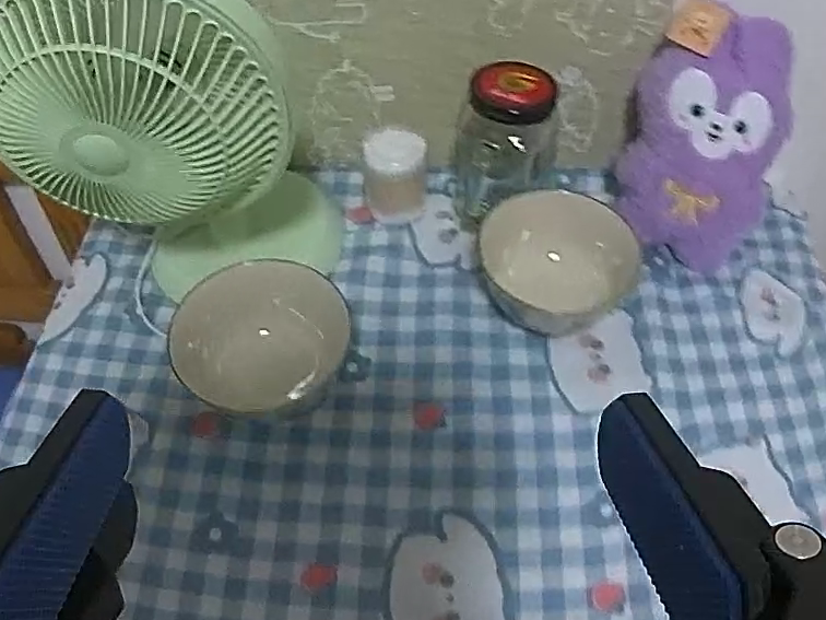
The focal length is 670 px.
If the green desk fan were pushed straight toward the purple plush rabbit, which way would it move from the camera's view, left or right? Right.
To approach the red-and-black lid from the side facing the purple plush rabbit, do I come in from the left or right, in the camera view? Right.
Does a tool sliding straight from the red-and-black lid to the green desk fan move toward the image's left edge? Yes.
To push the bigger bowl @ (260, 335) off the nearer of the photo's left and right edges, which side of it do I poke, left or right? Right.
A rangefinder aimed at the purple plush rabbit accidentally measured the green desk fan instead. Is the resulting reading for the purple plush rabbit too high or too low? Too low.
